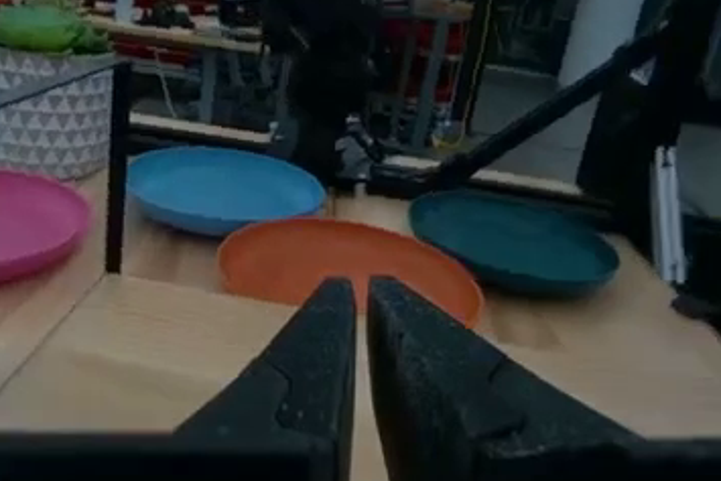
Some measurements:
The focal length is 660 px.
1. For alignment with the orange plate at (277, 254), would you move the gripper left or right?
Confirmed: left.
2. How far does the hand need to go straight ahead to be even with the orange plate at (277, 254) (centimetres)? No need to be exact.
I'd say 40 cm.
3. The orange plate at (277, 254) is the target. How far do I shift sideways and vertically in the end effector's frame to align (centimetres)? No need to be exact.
The gripper should go 4 cm left and 18 cm down.
